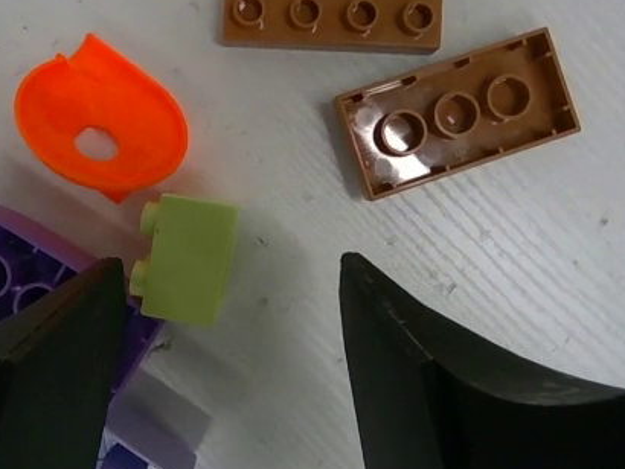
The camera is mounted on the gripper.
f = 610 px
The surface at <445, 279> from the surface at <325, 64>, distance in cm?
Answer: Estimated: 7.5 cm.
which is nearer, the surface at <404, 421> or the surface at <325, 64>
Answer: The surface at <404, 421> is closest.
Give the depth of the surface at <177, 261> relative to the camera. Measure in cm.
Answer: It's 15.1 cm away.
Distance from the surface at <6, 127> to the surface at <177, 261> in cm?
Answer: 7.4 cm
In this photo, does the surface at <58, 3> lie less than 30 cm from the point the shot was taken from? Write 1 for yes and 0 for no.
Answer: 1
Quick one: depth of the surface at <445, 279> in cm?
Answer: 19.0 cm or so.
For this image, is the surface at <6, 127> less than 30 cm away from the camera? Write 1 for yes and 0 for no.
Answer: 1
